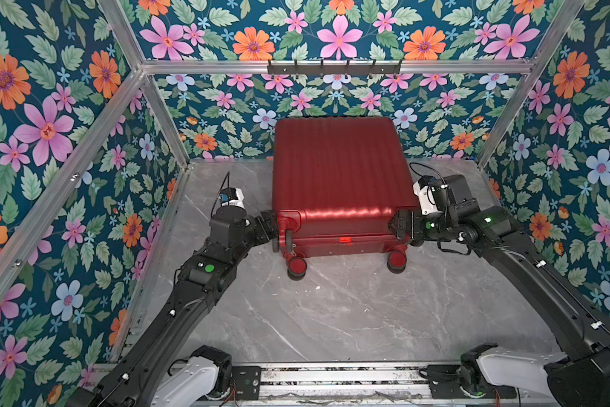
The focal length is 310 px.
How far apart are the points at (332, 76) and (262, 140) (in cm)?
36.6
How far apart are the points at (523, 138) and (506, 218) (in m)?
0.65
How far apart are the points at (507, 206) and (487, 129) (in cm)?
29.0
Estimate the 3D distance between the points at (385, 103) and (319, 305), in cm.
69.1
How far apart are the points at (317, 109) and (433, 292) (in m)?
0.69
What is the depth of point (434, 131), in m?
1.17
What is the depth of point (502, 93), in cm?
104.0
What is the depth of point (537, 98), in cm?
96.2
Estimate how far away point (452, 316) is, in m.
0.86
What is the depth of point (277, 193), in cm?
84.5
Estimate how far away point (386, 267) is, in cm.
94.0
